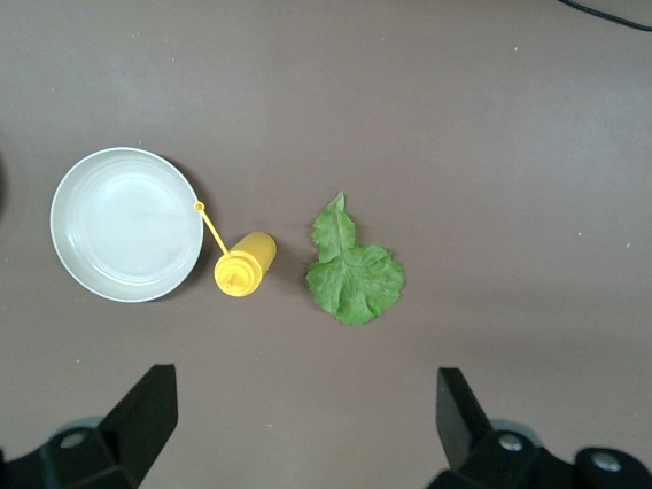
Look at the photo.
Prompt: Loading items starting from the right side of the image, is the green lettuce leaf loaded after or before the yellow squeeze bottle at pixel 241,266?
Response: before

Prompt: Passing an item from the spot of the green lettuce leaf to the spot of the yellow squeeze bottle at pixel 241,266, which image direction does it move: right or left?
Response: left

